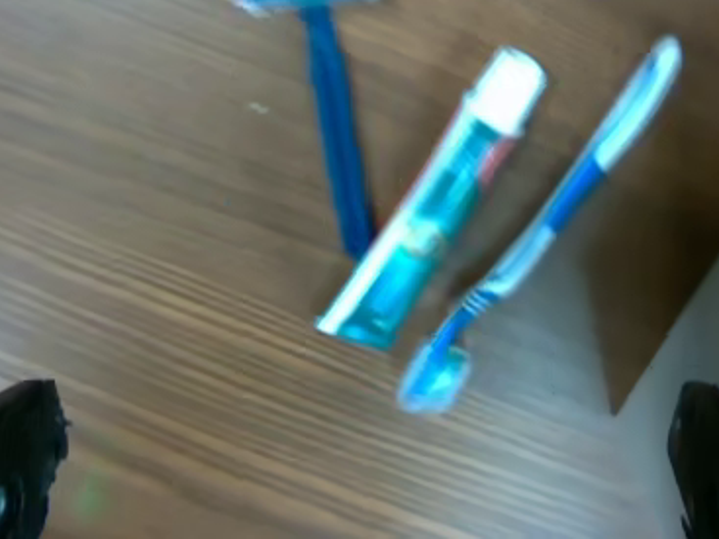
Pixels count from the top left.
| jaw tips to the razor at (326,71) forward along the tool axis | 15.3 centimetres |
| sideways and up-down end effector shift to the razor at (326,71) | left by 1.5 centimetres, then up by 0.9 centimetres |
